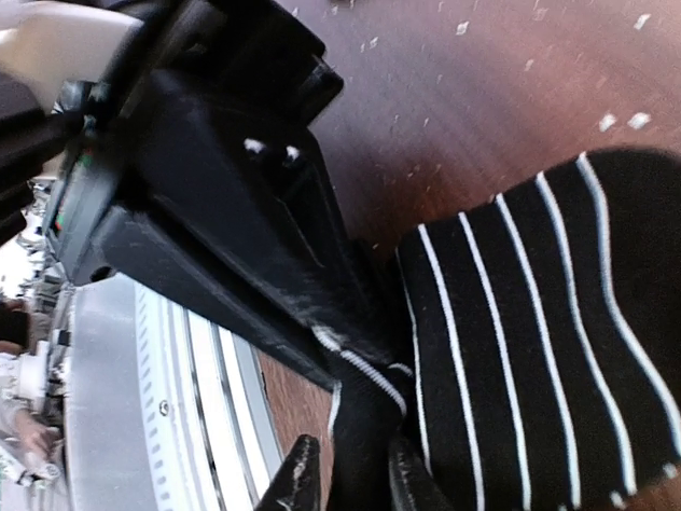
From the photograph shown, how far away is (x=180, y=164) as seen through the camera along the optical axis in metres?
0.069

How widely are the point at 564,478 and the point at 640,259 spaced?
0.052 metres

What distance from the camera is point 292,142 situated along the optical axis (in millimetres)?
101

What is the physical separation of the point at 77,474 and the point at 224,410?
43.0cm

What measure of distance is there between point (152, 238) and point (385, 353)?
0.061 metres

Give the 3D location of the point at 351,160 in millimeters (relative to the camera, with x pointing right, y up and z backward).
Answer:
(5, 39, -147)

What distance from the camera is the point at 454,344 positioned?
0.087m

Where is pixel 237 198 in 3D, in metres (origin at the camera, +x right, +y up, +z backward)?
(-0.021, 0.011, -0.072)

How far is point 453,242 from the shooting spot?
9.9 centimetres

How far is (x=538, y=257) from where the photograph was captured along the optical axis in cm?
8.1

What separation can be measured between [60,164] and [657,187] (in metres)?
0.158

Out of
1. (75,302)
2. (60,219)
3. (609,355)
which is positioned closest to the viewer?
(609,355)

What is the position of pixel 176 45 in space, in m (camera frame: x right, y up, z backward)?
(-0.039, 0.050, -0.071)

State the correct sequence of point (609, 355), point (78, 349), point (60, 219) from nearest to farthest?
point (609, 355), point (60, 219), point (78, 349)

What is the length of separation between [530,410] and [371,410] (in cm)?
3.8

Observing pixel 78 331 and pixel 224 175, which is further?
pixel 78 331

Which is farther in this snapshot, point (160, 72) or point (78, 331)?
point (78, 331)

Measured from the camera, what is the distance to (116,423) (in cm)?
25.7

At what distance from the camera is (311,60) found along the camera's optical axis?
10.4 centimetres

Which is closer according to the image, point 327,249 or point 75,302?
point 327,249

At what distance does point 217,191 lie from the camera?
0.232 feet

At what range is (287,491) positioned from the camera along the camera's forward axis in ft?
0.218
